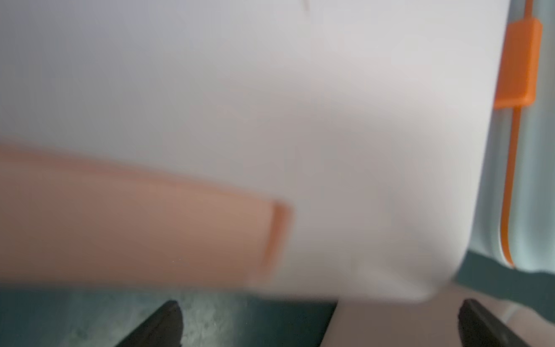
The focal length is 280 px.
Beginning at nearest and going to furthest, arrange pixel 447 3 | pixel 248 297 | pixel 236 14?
1. pixel 236 14
2. pixel 447 3
3. pixel 248 297

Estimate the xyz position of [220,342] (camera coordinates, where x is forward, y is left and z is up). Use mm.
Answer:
(210, 38, -111)

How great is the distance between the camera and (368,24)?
0.073 metres

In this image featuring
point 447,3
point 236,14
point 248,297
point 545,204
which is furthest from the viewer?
point 248,297

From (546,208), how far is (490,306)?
6.4cm

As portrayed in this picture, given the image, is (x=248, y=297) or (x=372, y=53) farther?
(x=248, y=297)

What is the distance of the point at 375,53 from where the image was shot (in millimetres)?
75

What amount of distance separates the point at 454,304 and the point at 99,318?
0.215 m

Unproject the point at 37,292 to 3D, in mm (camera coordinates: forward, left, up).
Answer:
(169, 122, -57)

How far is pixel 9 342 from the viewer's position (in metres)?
0.165

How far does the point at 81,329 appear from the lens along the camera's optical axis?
17.7cm

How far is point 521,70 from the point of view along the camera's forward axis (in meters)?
0.130

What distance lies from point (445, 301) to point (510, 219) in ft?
0.238

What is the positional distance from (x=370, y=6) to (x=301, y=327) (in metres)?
0.231

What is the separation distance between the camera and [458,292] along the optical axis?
0.572 ft

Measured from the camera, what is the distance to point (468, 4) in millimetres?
108

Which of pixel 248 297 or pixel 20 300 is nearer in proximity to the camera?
pixel 20 300

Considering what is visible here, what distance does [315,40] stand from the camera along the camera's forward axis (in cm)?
6.8

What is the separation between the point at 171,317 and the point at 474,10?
16.3 cm

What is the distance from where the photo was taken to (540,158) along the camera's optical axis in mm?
126

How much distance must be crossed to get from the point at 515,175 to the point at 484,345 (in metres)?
0.100

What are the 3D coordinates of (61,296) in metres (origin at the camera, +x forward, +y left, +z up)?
(0.172, 0.113, -0.061)

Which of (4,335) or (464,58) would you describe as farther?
(4,335)
